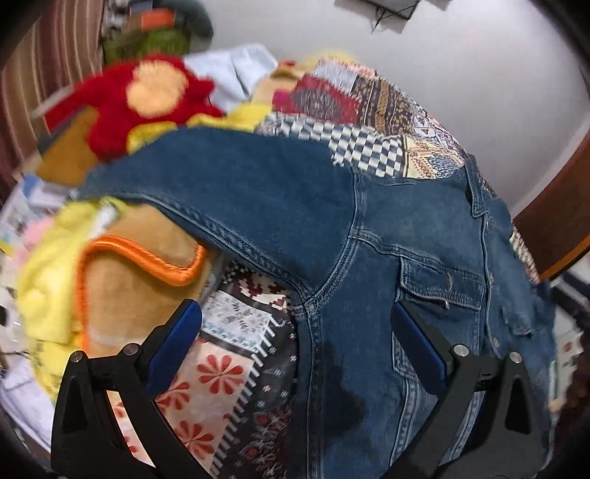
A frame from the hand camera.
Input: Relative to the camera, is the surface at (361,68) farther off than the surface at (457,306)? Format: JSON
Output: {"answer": true}
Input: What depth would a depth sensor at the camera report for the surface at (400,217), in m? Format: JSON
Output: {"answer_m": 0.237}
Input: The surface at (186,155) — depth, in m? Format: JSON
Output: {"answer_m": 0.191}
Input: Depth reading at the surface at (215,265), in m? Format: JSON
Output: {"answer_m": 0.179}
